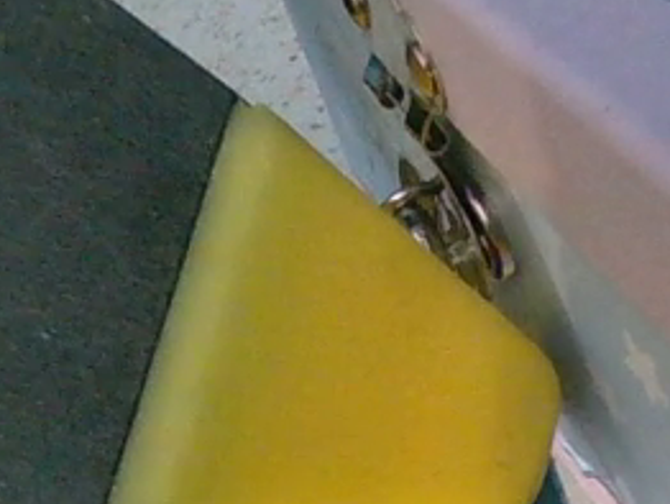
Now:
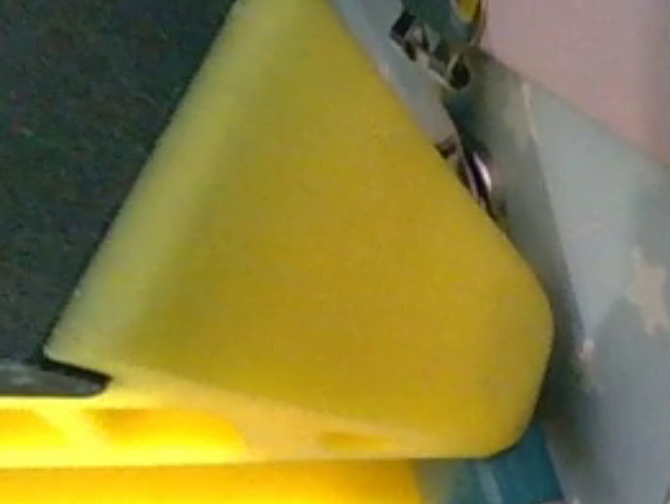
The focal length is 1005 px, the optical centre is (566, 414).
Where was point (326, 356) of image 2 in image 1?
moved
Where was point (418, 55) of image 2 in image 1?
moved
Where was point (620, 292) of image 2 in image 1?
moved
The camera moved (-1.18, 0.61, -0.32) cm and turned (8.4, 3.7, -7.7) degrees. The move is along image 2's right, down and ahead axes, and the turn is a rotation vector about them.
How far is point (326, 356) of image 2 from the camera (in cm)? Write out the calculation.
In image 1: it moved, so can't triangulate
Depth by eye ≈ 7.3 cm
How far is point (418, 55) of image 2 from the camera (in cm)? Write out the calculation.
In image 1: it moved, so can't triangulate
Depth by eye ≈ 9.8 cm
